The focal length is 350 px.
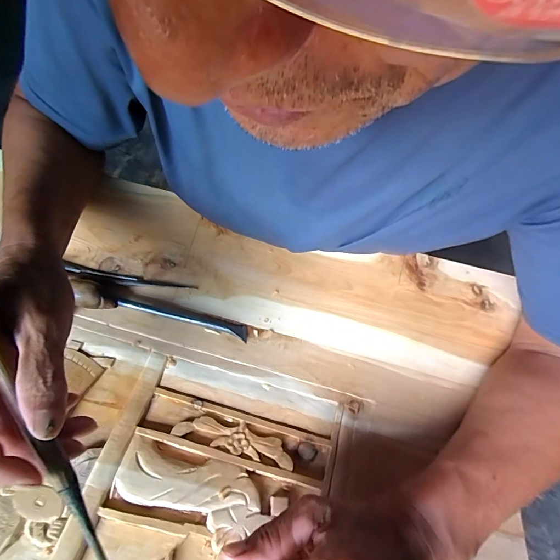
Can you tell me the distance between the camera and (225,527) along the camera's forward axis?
0.253m

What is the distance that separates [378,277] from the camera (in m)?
0.395

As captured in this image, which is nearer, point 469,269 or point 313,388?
point 313,388

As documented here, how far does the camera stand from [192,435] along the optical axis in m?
0.297

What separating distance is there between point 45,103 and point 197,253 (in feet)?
0.641

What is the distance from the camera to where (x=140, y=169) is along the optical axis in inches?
43.46

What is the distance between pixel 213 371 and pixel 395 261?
0.227 m

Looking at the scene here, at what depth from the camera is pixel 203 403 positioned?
1.037ft

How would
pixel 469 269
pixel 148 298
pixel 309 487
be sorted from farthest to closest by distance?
pixel 469 269 → pixel 148 298 → pixel 309 487

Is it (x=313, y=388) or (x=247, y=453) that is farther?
(x=313, y=388)

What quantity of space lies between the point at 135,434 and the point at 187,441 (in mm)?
45

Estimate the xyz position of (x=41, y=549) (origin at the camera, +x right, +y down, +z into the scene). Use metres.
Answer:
(-0.171, 0.193, 0.227)

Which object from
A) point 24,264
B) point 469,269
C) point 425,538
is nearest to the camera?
point 24,264

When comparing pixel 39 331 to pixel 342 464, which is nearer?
pixel 39 331

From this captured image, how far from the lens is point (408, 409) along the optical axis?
1.137ft

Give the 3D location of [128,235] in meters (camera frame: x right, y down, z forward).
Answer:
(-0.171, -0.049, 0.383)

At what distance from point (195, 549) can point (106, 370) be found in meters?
0.170

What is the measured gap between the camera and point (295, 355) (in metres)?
0.358

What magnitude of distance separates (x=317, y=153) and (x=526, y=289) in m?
0.208

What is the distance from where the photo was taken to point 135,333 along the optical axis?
1.129ft

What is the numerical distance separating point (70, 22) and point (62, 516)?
355 mm

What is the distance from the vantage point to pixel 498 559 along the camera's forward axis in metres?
0.279

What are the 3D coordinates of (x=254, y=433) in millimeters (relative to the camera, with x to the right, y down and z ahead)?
(-24, 138, 308)
